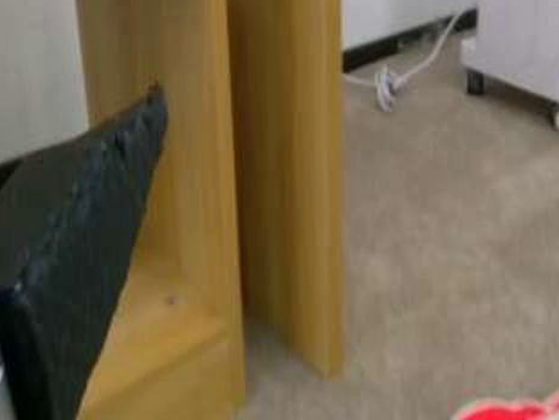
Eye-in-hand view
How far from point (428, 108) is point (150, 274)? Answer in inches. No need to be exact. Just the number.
32

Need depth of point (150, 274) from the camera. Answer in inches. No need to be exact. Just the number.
27

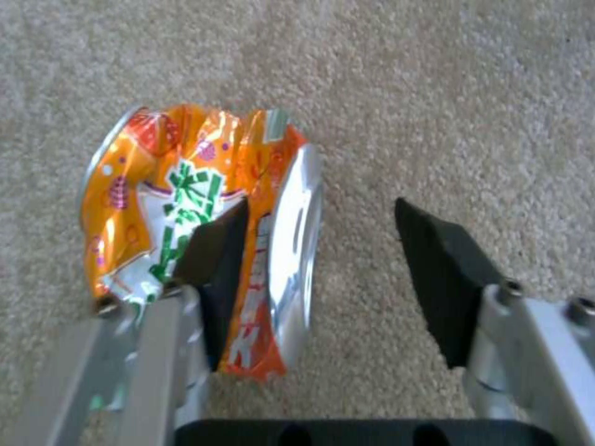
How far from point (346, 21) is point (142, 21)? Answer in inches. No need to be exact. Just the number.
5

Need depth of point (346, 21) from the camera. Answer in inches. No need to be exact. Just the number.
7

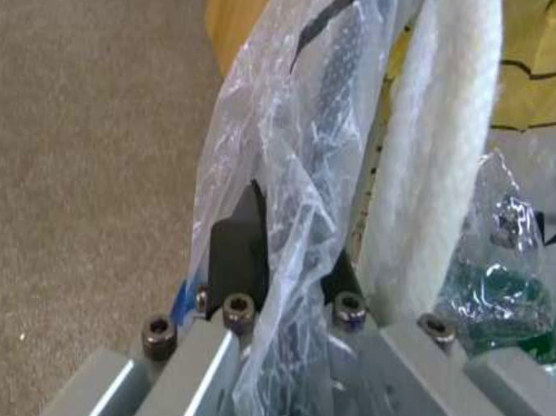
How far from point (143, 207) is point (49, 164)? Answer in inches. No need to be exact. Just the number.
5

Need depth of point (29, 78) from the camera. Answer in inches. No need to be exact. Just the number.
19

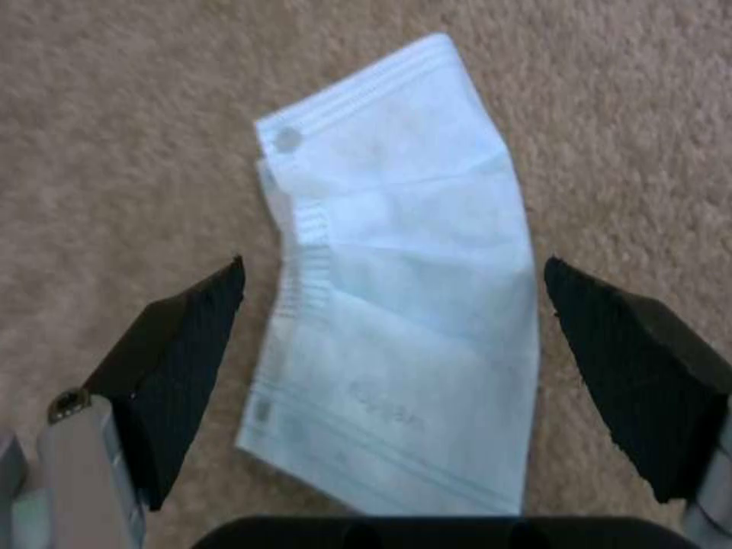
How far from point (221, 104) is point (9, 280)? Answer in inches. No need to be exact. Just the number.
4

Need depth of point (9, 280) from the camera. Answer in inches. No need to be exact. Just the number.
5

